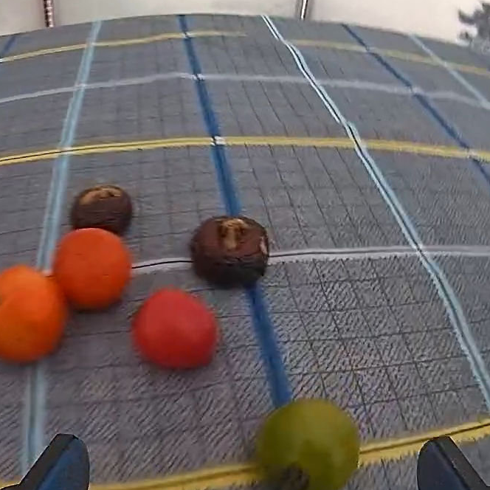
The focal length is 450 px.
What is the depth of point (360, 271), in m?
0.24
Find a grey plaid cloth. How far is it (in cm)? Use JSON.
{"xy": [398, 257], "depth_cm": 24.4}
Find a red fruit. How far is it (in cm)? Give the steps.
Pixel: (175, 329)
Endpoints: (134, 316), (217, 344)
Apparent span = √((217 - 134)² + (344 - 316)²) = 88 px
Real span ≈ 3.5 cm
Distance = focal length × real span / apparent span = 450 × 3.5 / 88 = 17.9 cm
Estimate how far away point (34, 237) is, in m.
0.23
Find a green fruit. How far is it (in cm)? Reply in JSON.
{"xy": [308, 457], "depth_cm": 14.3}
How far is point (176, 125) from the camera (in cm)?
30.1
